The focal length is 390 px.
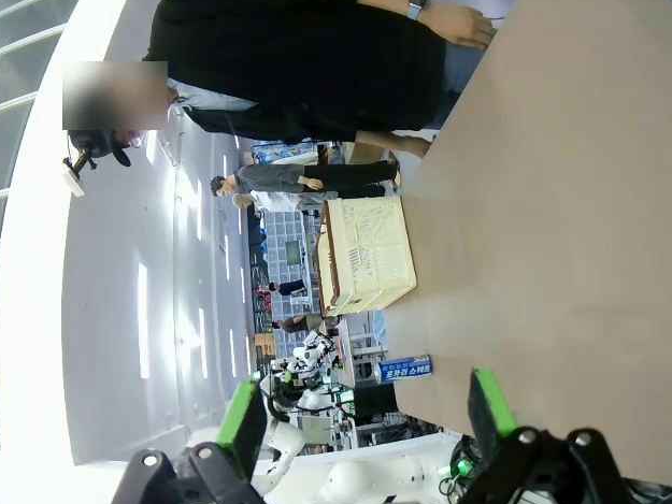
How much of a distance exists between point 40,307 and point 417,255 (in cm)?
290.5

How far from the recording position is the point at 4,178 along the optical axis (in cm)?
344.8

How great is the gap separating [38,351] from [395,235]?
287.5 cm

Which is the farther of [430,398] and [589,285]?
[430,398]

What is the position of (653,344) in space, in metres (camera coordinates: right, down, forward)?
(0.308, 0.086, 0.280)

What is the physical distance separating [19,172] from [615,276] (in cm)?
396.8

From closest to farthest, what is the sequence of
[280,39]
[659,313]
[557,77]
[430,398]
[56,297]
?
[659,313]
[557,77]
[280,39]
[430,398]
[56,297]

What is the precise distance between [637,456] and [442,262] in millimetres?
635

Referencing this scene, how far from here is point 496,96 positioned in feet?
1.77

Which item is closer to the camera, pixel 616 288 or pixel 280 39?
pixel 616 288

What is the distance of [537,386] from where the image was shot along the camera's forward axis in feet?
1.66

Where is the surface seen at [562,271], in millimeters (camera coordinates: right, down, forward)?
(287, 22, 437)

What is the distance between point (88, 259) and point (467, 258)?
11.100 feet

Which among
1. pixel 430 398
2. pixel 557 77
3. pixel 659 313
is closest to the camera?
pixel 659 313

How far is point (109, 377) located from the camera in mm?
3131

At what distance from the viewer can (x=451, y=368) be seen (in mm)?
866

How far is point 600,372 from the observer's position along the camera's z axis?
36.3cm

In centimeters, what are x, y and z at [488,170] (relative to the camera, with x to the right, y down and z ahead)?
(25.6, -13.8, 61.3)

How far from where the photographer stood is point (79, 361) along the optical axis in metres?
2.69

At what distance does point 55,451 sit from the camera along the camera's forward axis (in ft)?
7.03

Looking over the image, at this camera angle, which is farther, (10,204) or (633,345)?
(10,204)

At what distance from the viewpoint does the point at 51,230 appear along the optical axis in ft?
8.59
